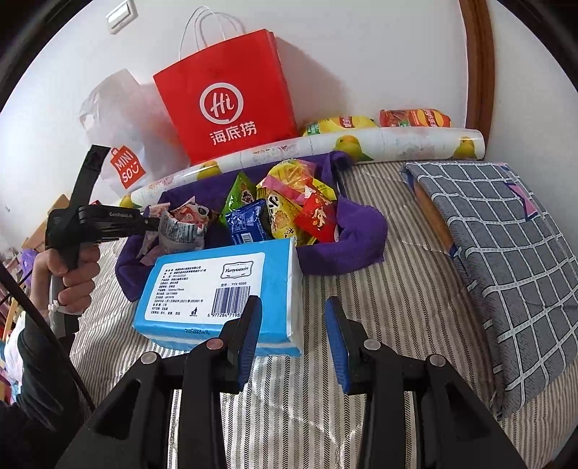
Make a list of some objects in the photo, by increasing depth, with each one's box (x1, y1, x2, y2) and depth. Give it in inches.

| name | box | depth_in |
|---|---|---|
| blue tissue pack | [133, 238, 303, 356] | 6.5 |
| purple fabric basket | [116, 152, 387, 301] | 7.8 |
| red snack bag | [294, 192, 338, 243] | 9.0 |
| yellow snack bag | [257, 188, 316, 246] | 9.2 |
| blue snack bag | [225, 199, 273, 245] | 9.5 |
| green snack bag | [219, 171, 256, 226] | 10.7 |
| yellow snack bag | [257, 159, 315, 205] | 11.2 |
| red paper bag | [154, 29, 298, 165] | 12.4 |
| white patterned roll | [130, 127, 485, 207] | 12.9 |
| red snack bag | [379, 109, 451, 127] | 14.2 |
| white plastic bag | [79, 69, 190, 198] | 14.3 |
| yellow snack bag | [303, 116, 378, 136] | 15.4 |

